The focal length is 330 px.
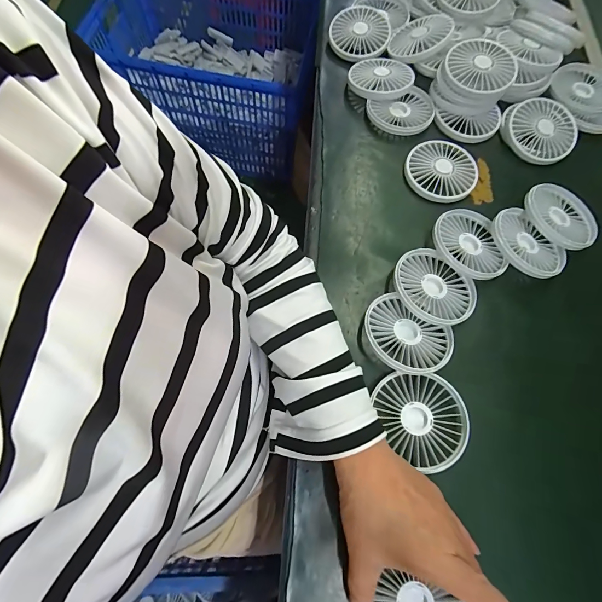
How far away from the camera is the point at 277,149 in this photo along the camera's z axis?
1.10 metres

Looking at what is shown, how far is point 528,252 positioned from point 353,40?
0.39 meters

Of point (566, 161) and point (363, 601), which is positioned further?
point (566, 161)

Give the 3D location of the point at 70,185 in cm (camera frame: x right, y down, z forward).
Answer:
(-10.0, -5.0, 14.5)

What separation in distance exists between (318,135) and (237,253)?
0.852 ft

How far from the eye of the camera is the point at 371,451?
242 millimetres

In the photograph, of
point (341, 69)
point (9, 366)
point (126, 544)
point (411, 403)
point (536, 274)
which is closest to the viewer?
point (9, 366)

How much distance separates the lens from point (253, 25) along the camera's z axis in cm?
114.3

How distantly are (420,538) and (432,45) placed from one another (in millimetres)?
568

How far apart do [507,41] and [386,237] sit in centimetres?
32.7

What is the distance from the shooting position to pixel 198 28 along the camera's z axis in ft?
3.71

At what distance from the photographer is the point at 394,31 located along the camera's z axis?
0.49 m

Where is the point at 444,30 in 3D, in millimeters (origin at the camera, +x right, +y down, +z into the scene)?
(195, -368, 451)

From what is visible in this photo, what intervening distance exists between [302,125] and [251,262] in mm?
862

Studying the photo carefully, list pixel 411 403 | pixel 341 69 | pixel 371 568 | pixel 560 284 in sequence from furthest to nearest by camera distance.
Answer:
pixel 341 69 > pixel 560 284 > pixel 411 403 > pixel 371 568

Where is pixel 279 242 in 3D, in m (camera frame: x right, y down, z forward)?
(-0.019, -0.051, 0.288)

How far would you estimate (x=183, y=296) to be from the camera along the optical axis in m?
0.20

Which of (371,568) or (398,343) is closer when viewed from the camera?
(371,568)

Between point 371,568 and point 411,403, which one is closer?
point 371,568

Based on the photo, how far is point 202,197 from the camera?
221 mm

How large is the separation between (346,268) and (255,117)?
2.828ft

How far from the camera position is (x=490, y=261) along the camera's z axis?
0.37 metres

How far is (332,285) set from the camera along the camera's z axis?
14.21 inches
